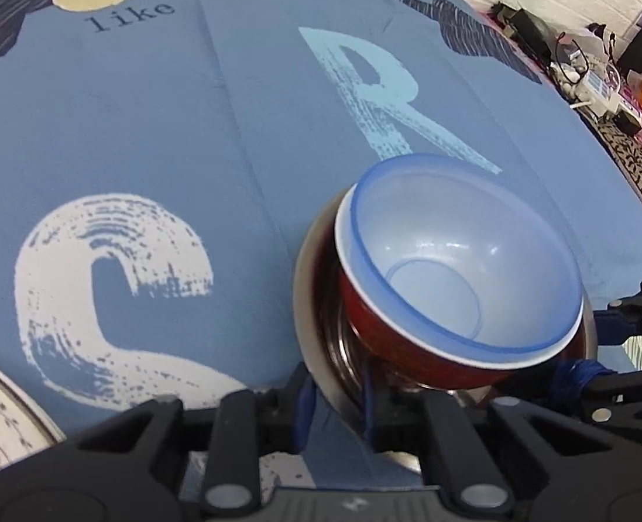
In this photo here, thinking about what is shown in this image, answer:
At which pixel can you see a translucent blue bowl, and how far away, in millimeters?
(462, 255), 179 millimeters

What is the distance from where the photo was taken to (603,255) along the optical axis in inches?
12.97

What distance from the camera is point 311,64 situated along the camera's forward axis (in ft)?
1.142

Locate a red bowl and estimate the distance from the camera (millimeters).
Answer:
[392, 342], 130 millimeters

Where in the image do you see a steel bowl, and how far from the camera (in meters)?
[313,296], 0.152 meters

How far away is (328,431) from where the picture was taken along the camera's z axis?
187mm

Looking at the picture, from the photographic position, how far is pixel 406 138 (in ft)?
1.066

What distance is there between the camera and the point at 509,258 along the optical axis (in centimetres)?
17.3

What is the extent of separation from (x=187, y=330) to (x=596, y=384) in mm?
176

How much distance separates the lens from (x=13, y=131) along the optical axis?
0.223 meters

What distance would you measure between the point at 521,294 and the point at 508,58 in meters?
0.492

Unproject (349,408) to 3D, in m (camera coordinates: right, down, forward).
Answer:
(0.008, 0.046, 0.131)

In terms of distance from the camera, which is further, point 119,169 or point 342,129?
point 342,129

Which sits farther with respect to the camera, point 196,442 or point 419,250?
point 419,250

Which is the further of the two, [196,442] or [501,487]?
[196,442]

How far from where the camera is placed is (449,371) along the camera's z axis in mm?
129

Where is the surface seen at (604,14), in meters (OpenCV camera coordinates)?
(0.826, -0.745, 0.945)

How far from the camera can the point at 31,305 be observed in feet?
0.576

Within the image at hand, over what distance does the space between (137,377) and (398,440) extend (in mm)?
128

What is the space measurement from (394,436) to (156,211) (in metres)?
0.182
